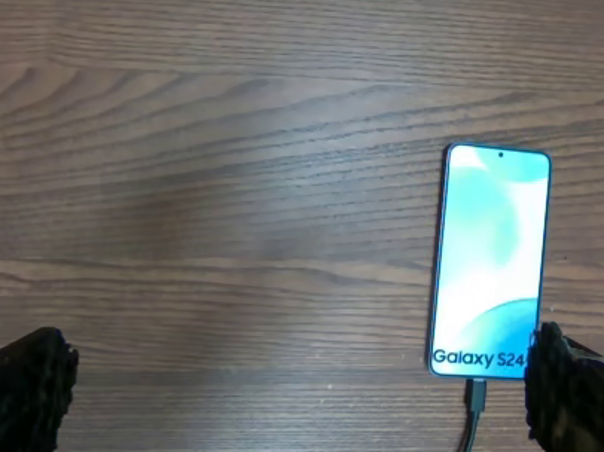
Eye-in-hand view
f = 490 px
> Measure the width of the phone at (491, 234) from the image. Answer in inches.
3.0
